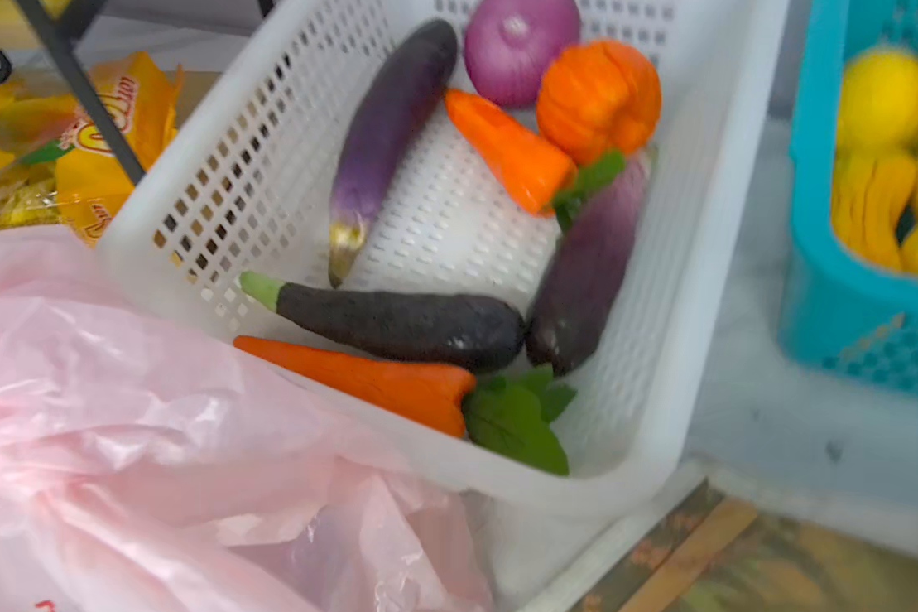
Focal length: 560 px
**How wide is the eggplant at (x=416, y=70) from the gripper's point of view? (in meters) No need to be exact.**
About 0.04 meters.

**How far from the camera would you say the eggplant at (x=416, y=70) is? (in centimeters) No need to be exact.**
About 38 centimeters.

